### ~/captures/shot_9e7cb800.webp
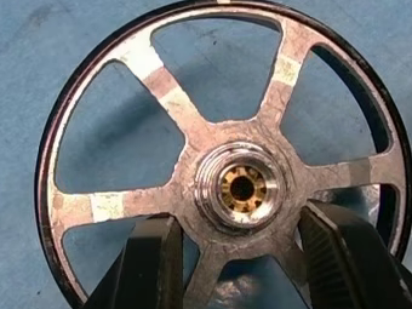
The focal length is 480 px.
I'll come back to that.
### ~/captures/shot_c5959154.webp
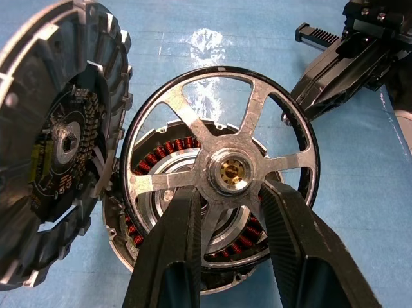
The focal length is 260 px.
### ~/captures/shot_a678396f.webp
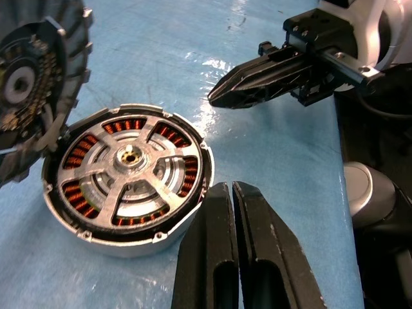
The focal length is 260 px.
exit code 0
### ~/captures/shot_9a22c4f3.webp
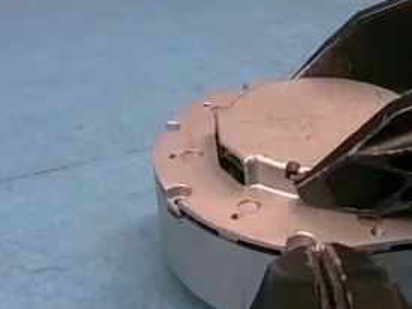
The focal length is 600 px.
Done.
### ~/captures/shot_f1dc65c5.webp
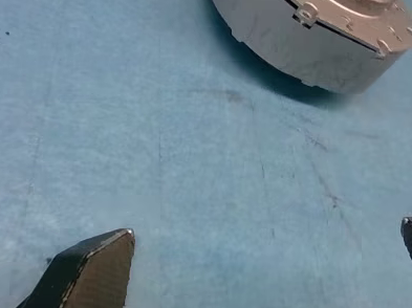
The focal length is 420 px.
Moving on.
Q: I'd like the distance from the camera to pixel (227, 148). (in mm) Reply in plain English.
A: Pixel (227, 148) has a depth from the camera of 148 mm.
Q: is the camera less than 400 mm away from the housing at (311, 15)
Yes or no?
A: Yes.
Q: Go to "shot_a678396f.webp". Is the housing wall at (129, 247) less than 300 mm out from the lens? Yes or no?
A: Yes.
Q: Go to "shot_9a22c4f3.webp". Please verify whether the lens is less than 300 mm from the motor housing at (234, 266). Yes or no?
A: Yes.
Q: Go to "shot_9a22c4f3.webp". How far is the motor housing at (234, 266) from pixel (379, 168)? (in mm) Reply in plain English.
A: The Euclidean distance from the motor housing at (234, 266) to pixel (379, 168) measures 38 mm.
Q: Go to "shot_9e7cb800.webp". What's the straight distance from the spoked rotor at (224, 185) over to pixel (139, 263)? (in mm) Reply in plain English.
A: Going straight from the spoked rotor at (224, 185) to pixel (139, 263) covers 26 mm.
